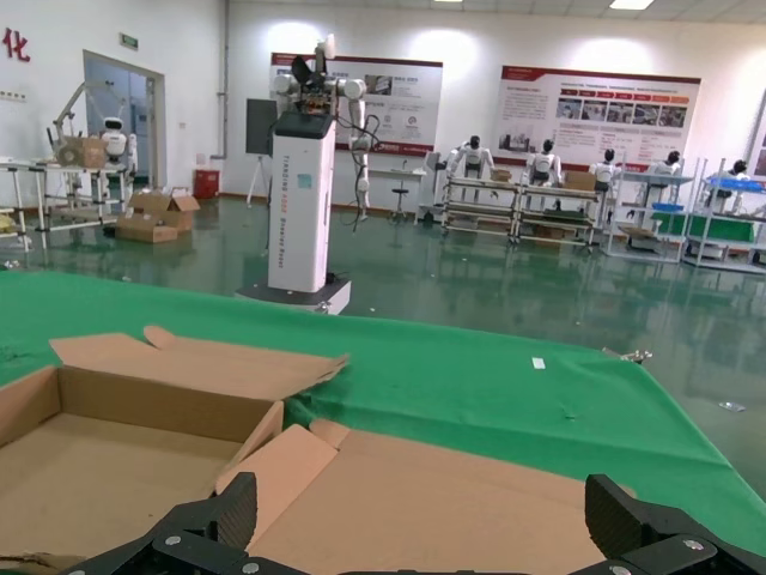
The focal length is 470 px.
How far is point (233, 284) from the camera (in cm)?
360.9
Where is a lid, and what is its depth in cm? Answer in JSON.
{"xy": [195, 364], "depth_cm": 59.7}
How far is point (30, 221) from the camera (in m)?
4.495
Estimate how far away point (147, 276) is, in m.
3.620
